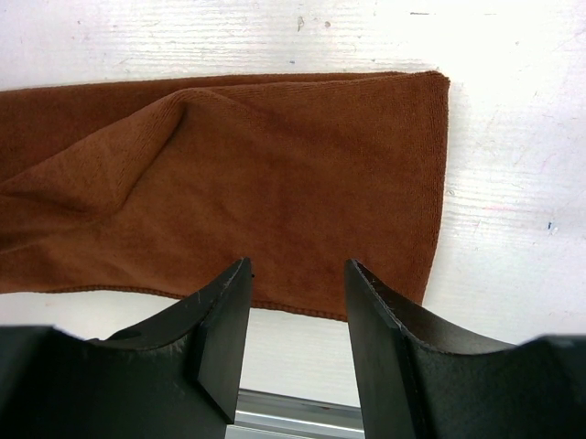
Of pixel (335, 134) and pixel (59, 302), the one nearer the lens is pixel (335, 134).
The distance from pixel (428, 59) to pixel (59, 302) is 32.9 centimetres.
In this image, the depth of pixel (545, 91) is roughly 18.8 centimetres.
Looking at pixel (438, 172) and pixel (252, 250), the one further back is pixel (252, 250).
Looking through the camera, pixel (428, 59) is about 19.2 centimetres away.
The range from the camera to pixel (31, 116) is 23.7 centimetres.
